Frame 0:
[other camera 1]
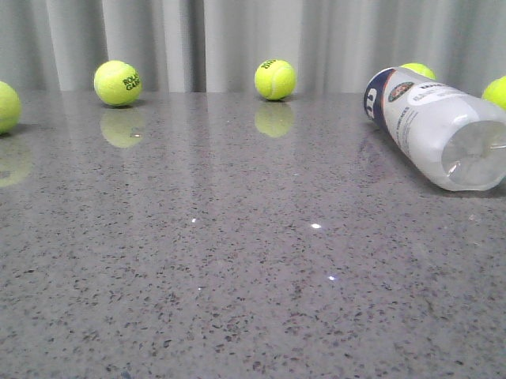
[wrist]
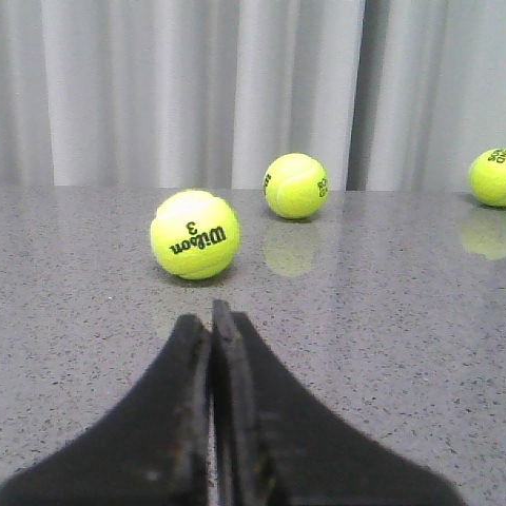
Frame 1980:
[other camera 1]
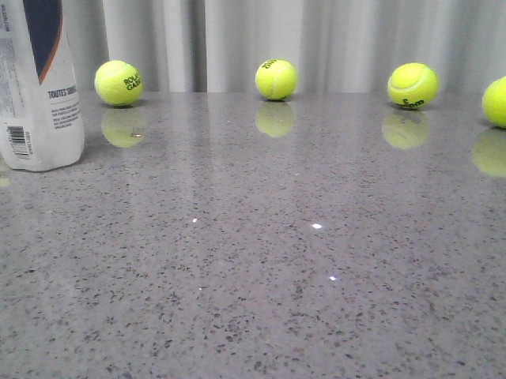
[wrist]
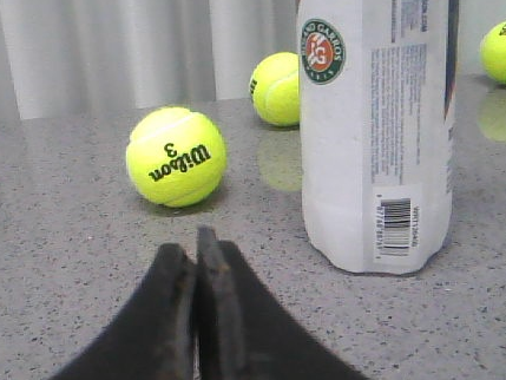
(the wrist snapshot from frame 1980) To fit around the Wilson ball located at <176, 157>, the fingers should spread 6.7 cm.
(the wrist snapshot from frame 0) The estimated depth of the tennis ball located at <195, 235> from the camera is 36.6 cm.
